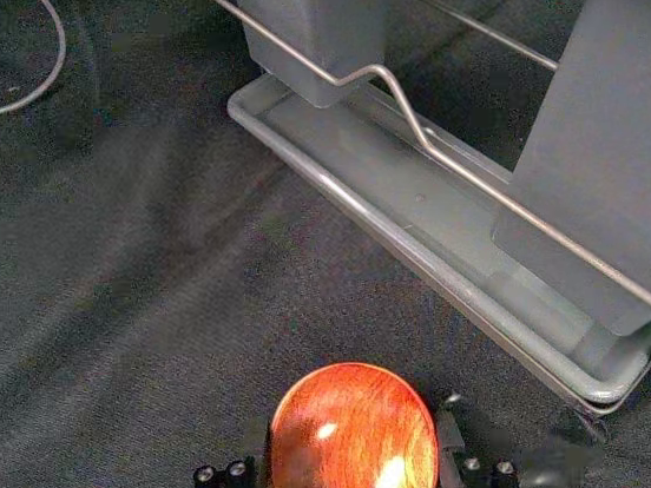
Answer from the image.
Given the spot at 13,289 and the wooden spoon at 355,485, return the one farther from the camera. The spot at 13,289 is farther.
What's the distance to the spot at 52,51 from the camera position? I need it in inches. I'd say 12.2 inches.
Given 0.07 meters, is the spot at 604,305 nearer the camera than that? no
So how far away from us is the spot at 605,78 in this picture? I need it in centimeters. Estimated at 10.9 centimeters.
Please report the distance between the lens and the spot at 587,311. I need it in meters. Maybe 0.164 meters.
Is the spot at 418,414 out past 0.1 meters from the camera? yes
